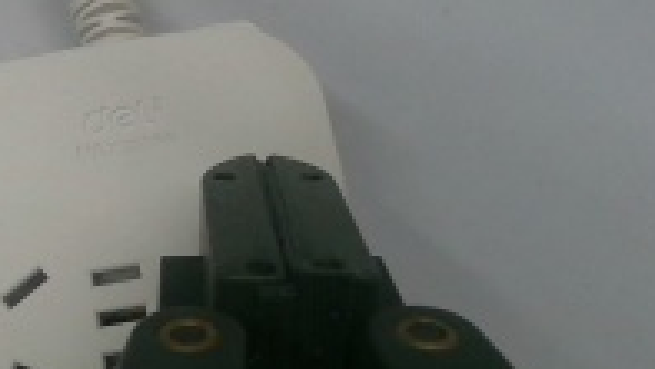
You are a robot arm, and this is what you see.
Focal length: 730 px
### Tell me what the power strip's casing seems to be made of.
The casing seems to be made of plastic.

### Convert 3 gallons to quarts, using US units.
3 US gallons is 12 quarts.

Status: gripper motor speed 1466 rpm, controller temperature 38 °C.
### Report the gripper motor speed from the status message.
The gripper motor speed is 1466 rpm.

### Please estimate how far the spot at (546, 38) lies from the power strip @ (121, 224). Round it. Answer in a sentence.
It comes to 11 centimetres.

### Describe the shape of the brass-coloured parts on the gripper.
Round, like rings

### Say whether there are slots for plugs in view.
Yes, there are plug slots on the left side of the photo.

